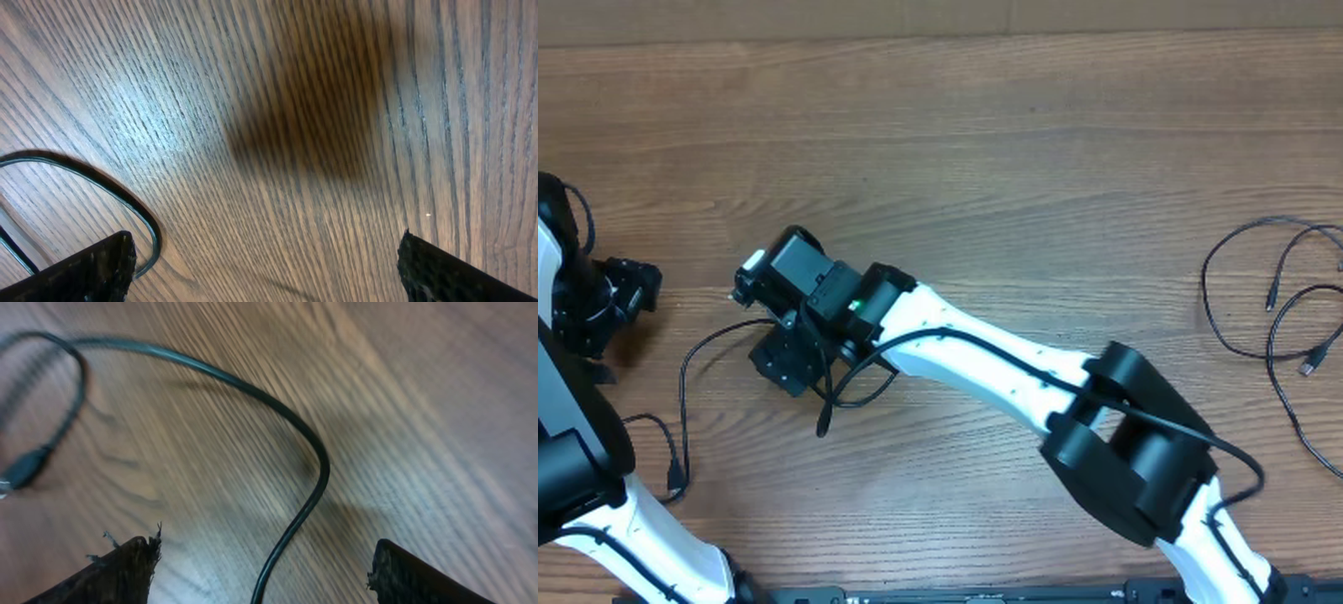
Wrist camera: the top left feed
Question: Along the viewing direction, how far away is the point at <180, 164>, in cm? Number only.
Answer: 13.4

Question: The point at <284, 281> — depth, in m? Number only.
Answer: 0.164

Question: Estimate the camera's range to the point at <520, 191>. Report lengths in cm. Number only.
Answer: 11.9

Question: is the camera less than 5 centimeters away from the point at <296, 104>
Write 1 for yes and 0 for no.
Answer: 0

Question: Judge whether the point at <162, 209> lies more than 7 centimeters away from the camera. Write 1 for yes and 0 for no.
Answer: 1

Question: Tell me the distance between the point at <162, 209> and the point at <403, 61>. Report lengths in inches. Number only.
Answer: 5.3

